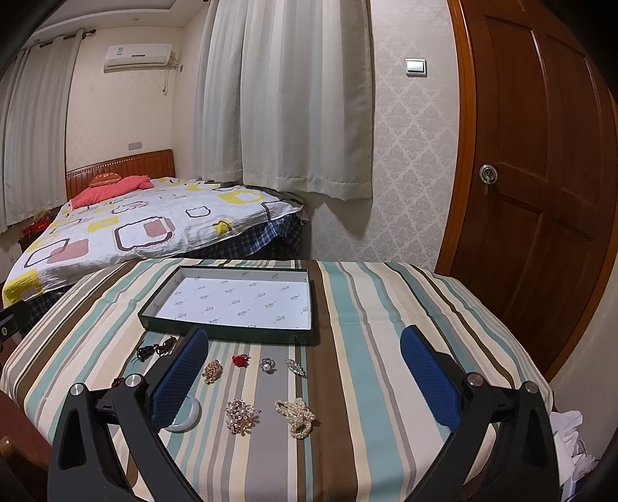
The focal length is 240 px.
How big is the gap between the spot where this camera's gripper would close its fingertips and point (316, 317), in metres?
0.32

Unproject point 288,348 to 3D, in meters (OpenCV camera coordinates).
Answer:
(-0.022, 0.139, 0.375)

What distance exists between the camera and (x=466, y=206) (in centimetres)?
68.9

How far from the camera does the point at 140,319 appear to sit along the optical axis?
1.197ft

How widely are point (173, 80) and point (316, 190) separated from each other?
268.9 cm

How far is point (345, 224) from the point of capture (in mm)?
1104

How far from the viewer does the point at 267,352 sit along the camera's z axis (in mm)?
363

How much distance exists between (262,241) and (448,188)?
0.82 meters

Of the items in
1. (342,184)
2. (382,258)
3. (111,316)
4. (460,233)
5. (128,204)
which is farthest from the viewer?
(128,204)

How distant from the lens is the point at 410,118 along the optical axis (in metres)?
0.71

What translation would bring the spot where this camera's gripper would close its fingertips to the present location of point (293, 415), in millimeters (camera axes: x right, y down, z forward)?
(-12, 157, 129)

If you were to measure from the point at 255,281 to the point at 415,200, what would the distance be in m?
0.69

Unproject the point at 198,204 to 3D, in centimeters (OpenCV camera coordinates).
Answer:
(-51.5, -30.0, 107.2)

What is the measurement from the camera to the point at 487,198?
2.039ft

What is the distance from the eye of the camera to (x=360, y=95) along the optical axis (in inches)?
29.77

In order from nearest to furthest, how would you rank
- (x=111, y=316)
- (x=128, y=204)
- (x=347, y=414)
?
1. (x=347, y=414)
2. (x=111, y=316)
3. (x=128, y=204)

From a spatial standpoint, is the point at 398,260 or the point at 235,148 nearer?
the point at 398,260

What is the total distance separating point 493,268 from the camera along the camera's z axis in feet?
2.22

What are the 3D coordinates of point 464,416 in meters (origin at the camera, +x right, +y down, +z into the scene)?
(0.049, 0.045, 0.047)

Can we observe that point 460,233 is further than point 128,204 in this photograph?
No

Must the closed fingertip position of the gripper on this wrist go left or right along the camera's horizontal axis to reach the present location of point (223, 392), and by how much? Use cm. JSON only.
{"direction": "left", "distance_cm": 11.3}

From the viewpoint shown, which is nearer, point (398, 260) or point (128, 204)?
point (398, 260)

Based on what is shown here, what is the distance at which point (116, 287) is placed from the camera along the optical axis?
0.49m

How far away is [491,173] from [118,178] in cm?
277.6

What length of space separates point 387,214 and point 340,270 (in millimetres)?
456

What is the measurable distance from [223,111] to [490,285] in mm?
1722

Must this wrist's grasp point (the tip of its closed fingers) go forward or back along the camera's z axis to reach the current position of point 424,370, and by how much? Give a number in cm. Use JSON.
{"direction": "back", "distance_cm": 4.8}
